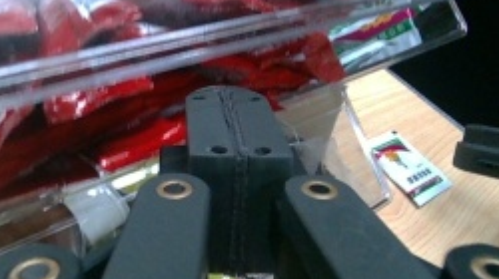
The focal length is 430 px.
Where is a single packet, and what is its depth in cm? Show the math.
Location: (408, 170)
Edge pixels: (378, 138), (435, 196)
Size in the image = sqrt((435 - 378)**2 + (196 - 138)**2) = 81 px
True size ~ 8.3 cm
Depth = focal length * true size / size in the image = 430 * 8.3 / 81 = 44.1 cm
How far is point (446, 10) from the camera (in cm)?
24.2
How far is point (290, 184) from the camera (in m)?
0.080
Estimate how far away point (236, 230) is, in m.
0.092
